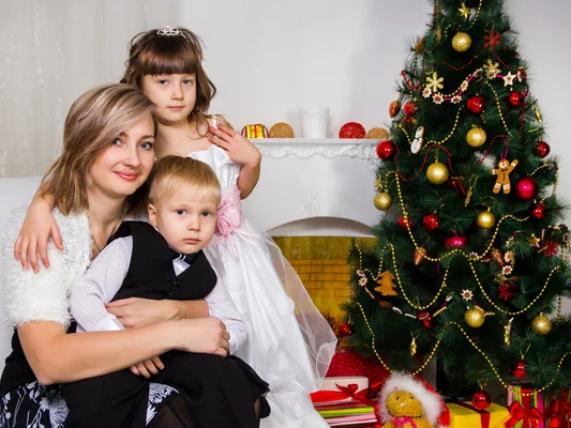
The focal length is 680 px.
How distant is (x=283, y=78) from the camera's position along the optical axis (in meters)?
3.98

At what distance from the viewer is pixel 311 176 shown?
3.63 meters

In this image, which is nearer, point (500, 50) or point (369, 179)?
point (500, 50)

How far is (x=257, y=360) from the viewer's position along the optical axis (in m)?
1.99

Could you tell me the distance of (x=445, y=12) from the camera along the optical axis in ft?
9.11

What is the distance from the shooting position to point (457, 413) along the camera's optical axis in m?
2.77

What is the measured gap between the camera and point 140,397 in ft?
4.81

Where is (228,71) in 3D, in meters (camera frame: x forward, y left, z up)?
(3.91, 0.33, 0.83)

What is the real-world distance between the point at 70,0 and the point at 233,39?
972mm

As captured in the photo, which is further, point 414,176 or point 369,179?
point 369,179

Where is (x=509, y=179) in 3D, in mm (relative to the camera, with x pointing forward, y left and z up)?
(2649, -872, 136)

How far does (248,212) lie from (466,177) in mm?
1249

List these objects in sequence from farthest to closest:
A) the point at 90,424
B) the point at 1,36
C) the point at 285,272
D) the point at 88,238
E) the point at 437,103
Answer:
the point at 1,36 > the point at 437,103 > the point at 285,272 > the point at 88,238 > the point at 90,424

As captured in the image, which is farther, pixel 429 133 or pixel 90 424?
pixel 429 133

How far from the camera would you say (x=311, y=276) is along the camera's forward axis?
4.06m

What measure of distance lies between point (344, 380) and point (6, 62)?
2165 mm

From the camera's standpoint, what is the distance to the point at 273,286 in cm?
213

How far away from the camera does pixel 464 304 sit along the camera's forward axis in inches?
106

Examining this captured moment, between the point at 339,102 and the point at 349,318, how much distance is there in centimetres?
150

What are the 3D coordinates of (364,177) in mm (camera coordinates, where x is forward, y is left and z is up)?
(3660, -428, 200)

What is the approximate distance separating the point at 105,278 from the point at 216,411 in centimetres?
41

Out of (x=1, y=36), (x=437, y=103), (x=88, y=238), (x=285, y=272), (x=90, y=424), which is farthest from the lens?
(x=1, y=36)

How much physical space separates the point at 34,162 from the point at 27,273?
1.89m
